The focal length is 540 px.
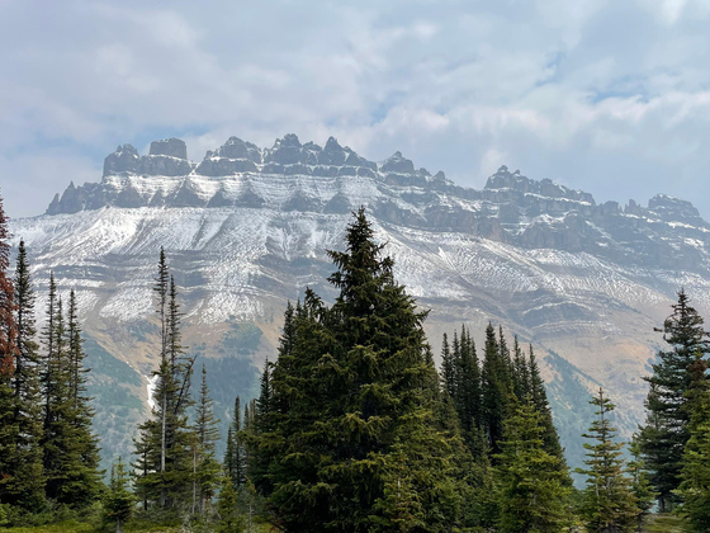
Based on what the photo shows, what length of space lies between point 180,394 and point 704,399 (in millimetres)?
40930

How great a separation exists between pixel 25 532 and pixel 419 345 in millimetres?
24428

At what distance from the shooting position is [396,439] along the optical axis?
24.0 meters

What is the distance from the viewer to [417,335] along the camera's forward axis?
25.9 m

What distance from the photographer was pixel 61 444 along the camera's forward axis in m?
41.6

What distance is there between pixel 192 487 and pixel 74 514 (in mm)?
13325

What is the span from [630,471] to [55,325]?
4789 centimetres

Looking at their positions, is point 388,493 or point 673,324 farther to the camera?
point 673,324

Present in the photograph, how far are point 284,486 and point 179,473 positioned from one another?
2350 cm

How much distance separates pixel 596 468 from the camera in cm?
2315

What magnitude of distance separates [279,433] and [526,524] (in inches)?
476

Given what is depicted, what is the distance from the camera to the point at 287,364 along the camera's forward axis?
33.5 meters

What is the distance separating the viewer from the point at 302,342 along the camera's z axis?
92.6 feet

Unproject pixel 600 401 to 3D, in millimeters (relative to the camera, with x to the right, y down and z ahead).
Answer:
(10898, 6008, 23739)

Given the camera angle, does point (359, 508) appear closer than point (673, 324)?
Yes

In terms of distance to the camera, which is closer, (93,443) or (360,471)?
(360,471)

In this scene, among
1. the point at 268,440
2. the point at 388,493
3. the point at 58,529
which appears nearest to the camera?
the point at 388,493

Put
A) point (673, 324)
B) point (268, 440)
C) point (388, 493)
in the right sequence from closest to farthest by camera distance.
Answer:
1. point (388, 493)
2. point (268, 440)
3. point (673, 324)

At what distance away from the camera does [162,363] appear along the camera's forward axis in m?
43.2

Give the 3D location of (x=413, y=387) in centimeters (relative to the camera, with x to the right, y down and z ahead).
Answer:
(280, 574, 2547)

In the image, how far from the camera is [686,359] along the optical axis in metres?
41.1

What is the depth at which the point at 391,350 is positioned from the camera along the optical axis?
83.9 feet

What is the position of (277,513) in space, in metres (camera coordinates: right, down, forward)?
(-3.77, 11.99, 26.30)
